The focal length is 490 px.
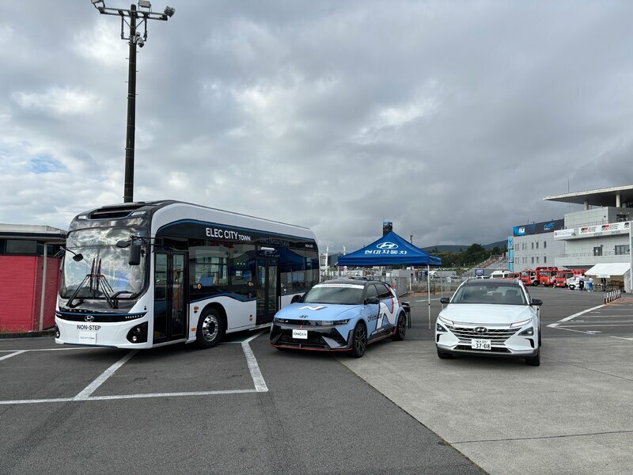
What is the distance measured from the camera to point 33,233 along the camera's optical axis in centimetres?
1359

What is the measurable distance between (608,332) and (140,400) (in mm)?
13706

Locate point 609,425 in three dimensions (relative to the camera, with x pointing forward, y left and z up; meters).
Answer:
(5.43, -3.24, -2.08)

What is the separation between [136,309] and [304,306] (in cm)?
328

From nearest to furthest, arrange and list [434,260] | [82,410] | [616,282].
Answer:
[82,410] < [434,260] < [616,282]

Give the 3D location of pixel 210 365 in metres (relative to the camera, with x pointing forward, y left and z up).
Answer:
(8.91, 1.93, -2.32)

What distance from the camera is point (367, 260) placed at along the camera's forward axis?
53.5ft

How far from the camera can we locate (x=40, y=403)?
6.35 m

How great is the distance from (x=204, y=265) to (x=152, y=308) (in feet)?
5.98

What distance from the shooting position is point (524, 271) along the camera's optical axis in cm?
7006

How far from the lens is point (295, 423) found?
18.0 feet

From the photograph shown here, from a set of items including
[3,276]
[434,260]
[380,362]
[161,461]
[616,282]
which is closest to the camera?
[161,461]

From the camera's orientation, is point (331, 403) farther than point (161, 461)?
Yes

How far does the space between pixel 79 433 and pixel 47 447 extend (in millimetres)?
449

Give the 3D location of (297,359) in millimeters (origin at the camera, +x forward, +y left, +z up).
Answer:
(9461, 373, -2338)

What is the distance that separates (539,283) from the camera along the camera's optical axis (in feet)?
208

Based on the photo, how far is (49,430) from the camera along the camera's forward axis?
5.28 metres

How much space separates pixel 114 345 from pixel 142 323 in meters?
0.60

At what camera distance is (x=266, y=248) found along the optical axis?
43.1 ft

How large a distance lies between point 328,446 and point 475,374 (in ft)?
13.9

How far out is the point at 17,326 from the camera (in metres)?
13.3

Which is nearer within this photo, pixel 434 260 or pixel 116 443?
pixel 116 443

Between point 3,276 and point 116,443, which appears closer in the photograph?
point 116,443
